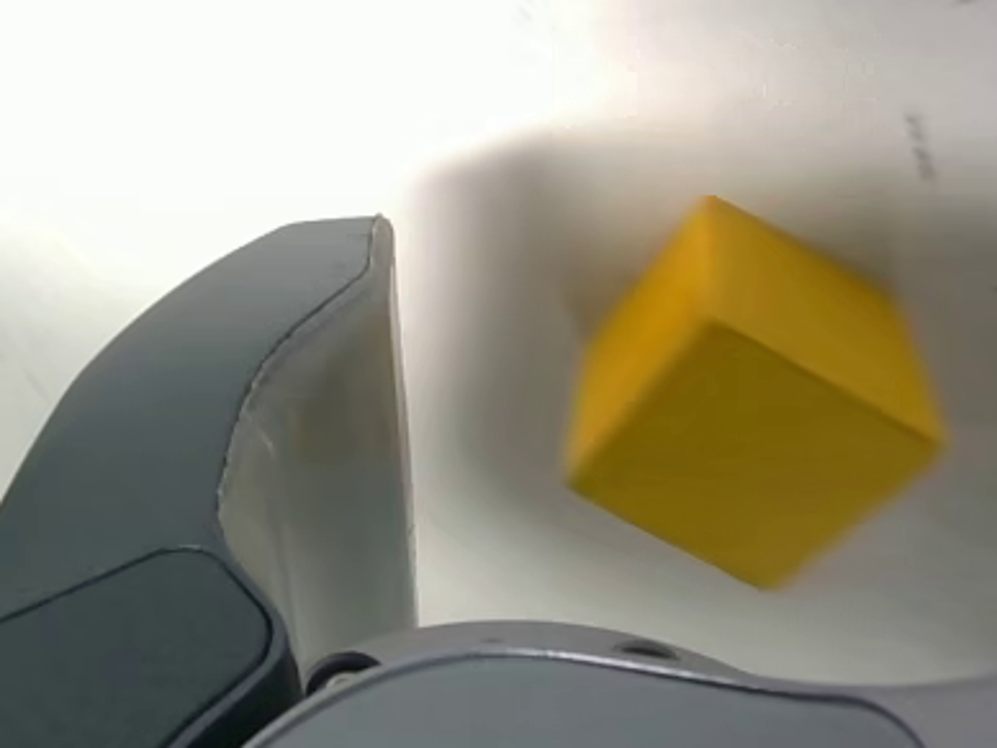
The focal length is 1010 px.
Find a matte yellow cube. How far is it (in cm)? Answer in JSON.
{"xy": [756, 407], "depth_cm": 14.5}
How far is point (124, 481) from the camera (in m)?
0.083
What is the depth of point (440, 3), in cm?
16.5
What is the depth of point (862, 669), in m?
0.224
